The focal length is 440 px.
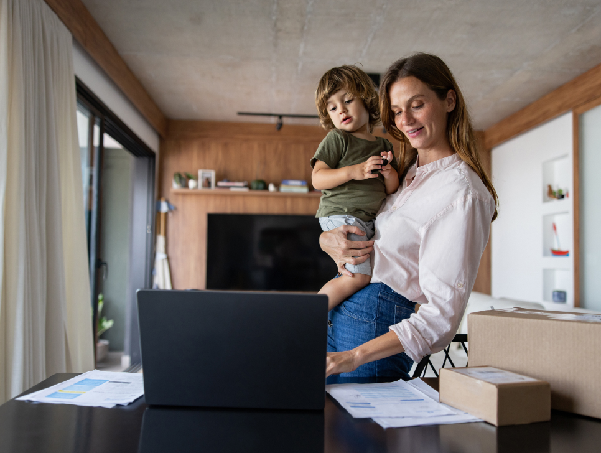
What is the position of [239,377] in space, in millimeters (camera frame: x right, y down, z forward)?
(-100, 247, 722)

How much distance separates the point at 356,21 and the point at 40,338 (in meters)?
2.53

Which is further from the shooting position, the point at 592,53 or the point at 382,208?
the point at 592,53

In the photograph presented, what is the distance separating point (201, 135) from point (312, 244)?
1.79 meters

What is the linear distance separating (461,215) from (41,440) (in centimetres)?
89

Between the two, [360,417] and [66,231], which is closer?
[360,417]

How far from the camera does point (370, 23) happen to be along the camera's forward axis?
9.36ft

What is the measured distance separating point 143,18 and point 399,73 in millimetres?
2263

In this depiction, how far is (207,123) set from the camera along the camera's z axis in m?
5.12

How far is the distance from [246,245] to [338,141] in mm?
3527

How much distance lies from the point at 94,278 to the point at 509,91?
386 cm

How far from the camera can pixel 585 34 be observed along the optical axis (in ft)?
9.62

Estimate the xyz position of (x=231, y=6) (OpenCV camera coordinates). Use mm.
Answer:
(-417, -1324, 2667)

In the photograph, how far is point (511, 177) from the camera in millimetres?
4666

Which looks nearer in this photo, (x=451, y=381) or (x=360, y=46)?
(x=451, y=381)

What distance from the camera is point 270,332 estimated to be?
0.71 metres

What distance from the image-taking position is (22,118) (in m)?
1.99

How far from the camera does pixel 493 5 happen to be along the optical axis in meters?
2.61

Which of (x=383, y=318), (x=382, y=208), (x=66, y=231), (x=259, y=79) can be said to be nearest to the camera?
(x=383, y=318)

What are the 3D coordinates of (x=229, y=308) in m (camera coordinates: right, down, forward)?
(-0.11, 0.13, 0.70)

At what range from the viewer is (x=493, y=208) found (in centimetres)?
107

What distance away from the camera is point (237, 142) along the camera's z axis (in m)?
5.12

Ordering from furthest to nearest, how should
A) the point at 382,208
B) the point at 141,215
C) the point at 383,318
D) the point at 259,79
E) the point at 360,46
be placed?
the point at 141,215 > the point at 259,79 > the point at 360,46 > the point at 382,208 > the point at 383,318
